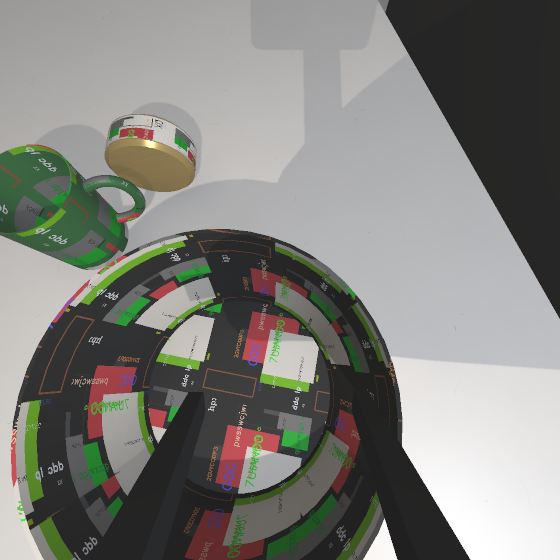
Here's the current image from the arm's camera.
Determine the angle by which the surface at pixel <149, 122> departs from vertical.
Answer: 73 degrees
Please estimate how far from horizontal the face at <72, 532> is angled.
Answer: 85 degrees
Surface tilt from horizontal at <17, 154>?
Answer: 88 degrees
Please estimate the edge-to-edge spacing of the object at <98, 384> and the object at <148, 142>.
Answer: 5 inches
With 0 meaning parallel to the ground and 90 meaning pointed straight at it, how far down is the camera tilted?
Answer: 74 degrees
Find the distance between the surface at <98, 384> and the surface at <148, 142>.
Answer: 8 inches
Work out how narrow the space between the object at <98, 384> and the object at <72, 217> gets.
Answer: 3 inches
